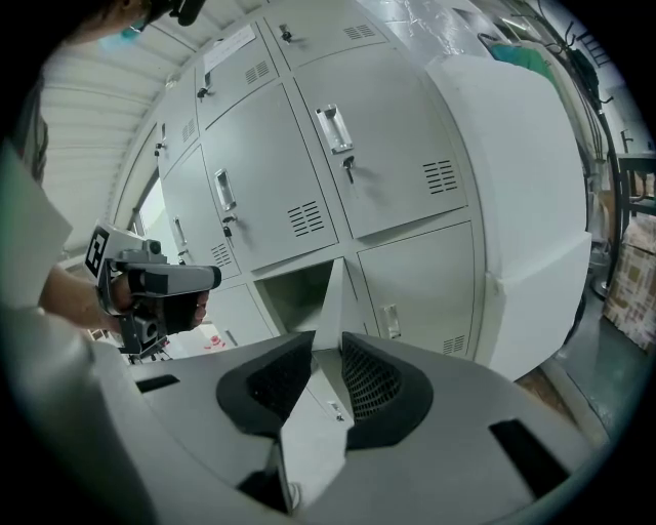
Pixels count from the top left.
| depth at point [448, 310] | 12 in. |
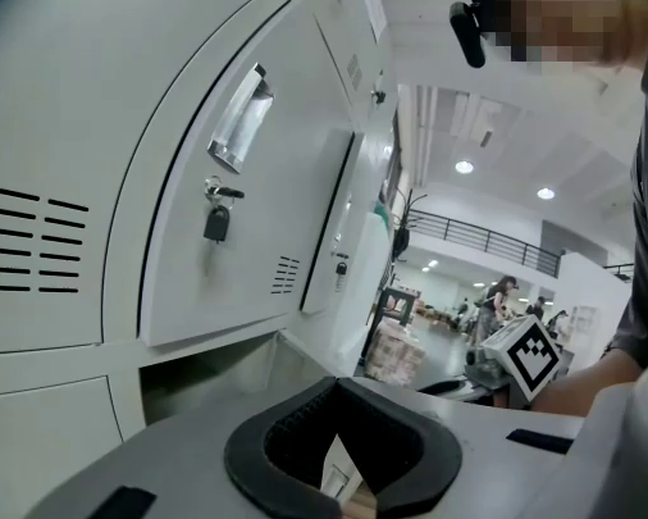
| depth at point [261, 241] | 9 in. |
